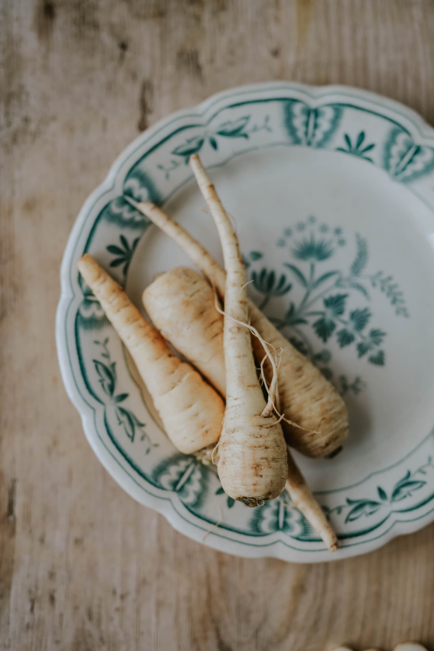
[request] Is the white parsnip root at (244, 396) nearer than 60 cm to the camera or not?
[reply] yes
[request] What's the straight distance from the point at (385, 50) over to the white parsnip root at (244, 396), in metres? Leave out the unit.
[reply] 0.246
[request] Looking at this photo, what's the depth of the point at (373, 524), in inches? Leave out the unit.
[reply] 11.4
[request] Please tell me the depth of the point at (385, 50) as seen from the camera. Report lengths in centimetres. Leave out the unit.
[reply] 32.6
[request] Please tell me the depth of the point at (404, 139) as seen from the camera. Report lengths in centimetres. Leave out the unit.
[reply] 29.8
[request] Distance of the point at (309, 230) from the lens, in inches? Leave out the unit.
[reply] 12.3
